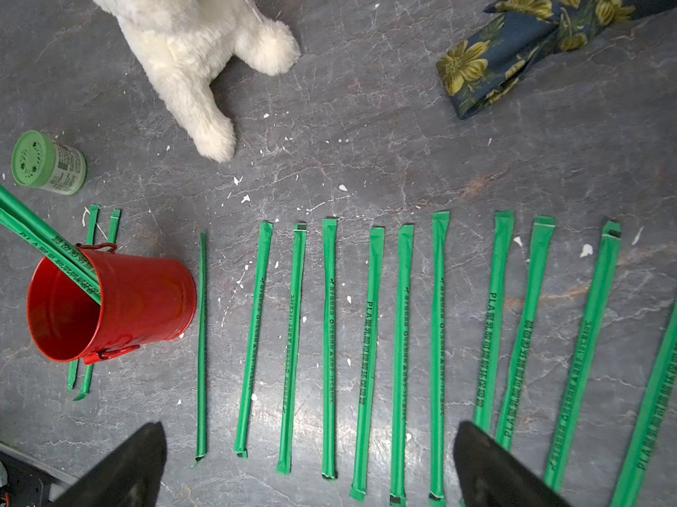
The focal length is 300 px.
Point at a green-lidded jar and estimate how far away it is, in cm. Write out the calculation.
Position in the image: (49, 166)
Opposite edges: (43, 188), (54, 141)
Apparent size = √((54 - 43)² + (188 - 141)²) = 48 px
Real size ≈ 5.8 cm
Distance = focal length × real size / apparent size = 300 × 5.8 / 48 = 36.2 cm
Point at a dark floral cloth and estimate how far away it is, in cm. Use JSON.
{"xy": [536, 27], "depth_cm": 23.1}
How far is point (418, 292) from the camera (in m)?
0.275
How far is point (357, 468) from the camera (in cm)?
27.9
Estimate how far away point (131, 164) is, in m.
0.393
